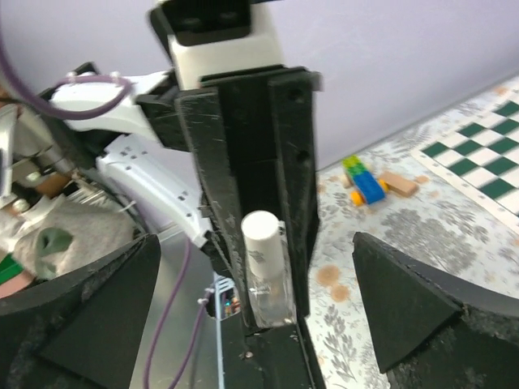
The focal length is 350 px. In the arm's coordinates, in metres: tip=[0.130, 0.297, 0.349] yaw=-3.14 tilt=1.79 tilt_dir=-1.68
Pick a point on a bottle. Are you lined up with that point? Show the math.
Bottle: pixel (269, 281)
Spot straight below the gripper: (258, 245)
Offset right in the image ≈ -0.005 m, after correcting for the viewing angle (in raw pixels, the point is right of the landing spot)
Offset up in the image ≈ -0.002 m
Image right, in the arm's axes = (cos(yaw), sin(yaw)) = (cos(-3.14), sin(-3.14)) = (-1.000, -0.002)
Image up, in the arm's axes = (-sin(yaw), cos(yaw)) = (0.002, -1.000)
Move = offset right × image right + offset up × image up = -0.005 × (-1.000, -0.002) + (-0.002) × (0.002, -1.000) = (0.005, 0.002) m
Target = tip + move = (0.130, 0.297) + (0.005, 0.002) = (0.135, 0.299) m
Length of the move = √(0.005² + 0.002²) = 0.005 m
Lined up (within 0.02 m)? 0.005 < 0.02, so yes
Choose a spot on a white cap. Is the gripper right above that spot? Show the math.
White cap: pixel (259, 222)
Spot straight below the gripper: (258, 245)
Offset right in the image ≈ 0.005 m
Offset up in the image ≈ 0.003 m
Image right, in the arm's axes = (cos(yaw), sin(yaw)) = (cos(-3.14), sin(-3.14)) = (-1.000, -0.002)
Image up, in the arm's axes = (-sin(yaw), cos(yaw)) = (0.002, -1.000)
Move = offset right × image right + offset up × image up = 0.005 × (-1.000, -0.002) + 0.003 × (0.002, -1.000) = (-0.005, -0.003) m
Target = tip + move = (0.130, 0.297) + (-0.005, -0.003) = (0.125, 0.294) m
Length of the move = √((-0.005)² + (-0.003)²) = 0.006 m
Lined up (within 0.02 m)? 0.006 < 0.02, so yes
